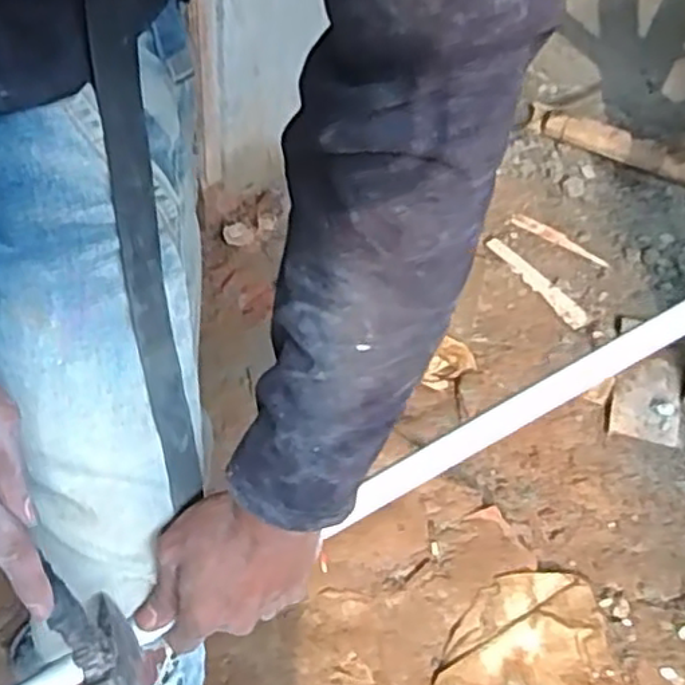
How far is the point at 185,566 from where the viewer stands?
0.451m

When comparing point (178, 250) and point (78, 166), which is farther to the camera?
point (178, 250)

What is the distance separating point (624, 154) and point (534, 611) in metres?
1.131

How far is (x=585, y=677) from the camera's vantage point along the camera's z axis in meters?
1.083

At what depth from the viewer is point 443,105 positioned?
1.015 ft

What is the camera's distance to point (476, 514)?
1185 millimetres

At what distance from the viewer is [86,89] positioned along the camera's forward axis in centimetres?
39.0

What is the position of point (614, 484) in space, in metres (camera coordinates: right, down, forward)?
(0.419, 0.227, 1.303)

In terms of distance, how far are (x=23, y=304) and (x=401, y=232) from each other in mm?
206

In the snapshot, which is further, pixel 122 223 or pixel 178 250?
pixel 178 250

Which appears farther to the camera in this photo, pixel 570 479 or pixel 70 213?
pixel 570 479

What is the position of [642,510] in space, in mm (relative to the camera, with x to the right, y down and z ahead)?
(451, 260, 1271)

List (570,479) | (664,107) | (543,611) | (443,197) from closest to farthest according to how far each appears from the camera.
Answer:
(443,197) → (543,611) → (570,479) → (664,107)

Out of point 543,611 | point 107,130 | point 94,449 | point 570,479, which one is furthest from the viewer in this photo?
point 570,479

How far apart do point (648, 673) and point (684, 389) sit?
1.648ft

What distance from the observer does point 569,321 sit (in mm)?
1541

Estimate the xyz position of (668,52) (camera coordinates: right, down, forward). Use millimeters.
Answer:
(675, -604, 1878)

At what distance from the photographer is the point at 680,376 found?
4.692ft

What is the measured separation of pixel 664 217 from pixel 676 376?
0.451 metres

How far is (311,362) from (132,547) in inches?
7.32

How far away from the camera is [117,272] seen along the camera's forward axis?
0.429 meters

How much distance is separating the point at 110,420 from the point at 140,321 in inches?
2.34

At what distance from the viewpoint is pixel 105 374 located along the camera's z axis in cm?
43.8
